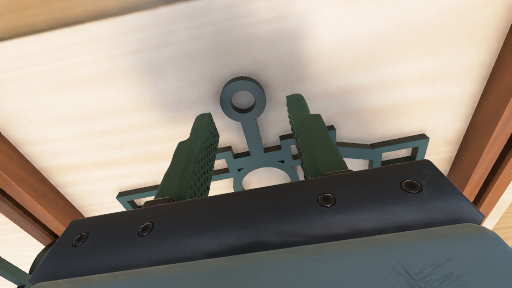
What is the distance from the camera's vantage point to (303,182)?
0.214 feet

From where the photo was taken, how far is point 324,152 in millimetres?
92

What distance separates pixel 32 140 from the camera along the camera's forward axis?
0.19 m

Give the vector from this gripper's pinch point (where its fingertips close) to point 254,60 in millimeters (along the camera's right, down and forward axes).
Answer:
(2, -40, 7)

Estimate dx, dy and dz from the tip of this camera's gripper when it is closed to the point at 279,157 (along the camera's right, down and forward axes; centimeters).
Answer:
(2.4, 3.0, 4.8)

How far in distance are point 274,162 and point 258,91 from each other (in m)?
0.07

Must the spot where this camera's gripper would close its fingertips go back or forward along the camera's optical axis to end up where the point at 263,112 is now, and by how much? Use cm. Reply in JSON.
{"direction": "forward", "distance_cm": 3.0}

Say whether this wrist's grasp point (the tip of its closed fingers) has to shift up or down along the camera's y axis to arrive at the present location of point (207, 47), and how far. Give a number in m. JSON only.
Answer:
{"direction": "up", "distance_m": 0.046}

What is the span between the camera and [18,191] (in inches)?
7.57

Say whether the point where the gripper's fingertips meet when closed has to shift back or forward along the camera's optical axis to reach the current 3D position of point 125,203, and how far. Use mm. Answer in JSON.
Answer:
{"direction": "forward", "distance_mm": 75}

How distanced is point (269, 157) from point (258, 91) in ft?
0.20

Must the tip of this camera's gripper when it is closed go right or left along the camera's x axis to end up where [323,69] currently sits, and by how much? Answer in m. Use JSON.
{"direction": "right", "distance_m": 0.052}

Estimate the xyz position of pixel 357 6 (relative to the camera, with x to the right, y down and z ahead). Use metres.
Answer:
(0.063, -0.085, 0.141)

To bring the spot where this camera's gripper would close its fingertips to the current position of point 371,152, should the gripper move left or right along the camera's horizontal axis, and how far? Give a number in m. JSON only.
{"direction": "right", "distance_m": 0.104}

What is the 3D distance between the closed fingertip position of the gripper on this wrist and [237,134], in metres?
0.04

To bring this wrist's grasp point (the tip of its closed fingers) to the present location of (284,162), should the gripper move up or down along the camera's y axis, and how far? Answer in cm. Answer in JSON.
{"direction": "down", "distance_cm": 3.4}

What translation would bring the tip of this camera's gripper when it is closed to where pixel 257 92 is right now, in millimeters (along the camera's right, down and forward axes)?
(4, -19, 12)

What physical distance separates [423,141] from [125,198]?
10.87 inches

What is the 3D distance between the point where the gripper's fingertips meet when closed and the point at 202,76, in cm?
4.8

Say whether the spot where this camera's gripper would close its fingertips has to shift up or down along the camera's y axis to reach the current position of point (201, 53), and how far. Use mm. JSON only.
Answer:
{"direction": "up", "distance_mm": 43}
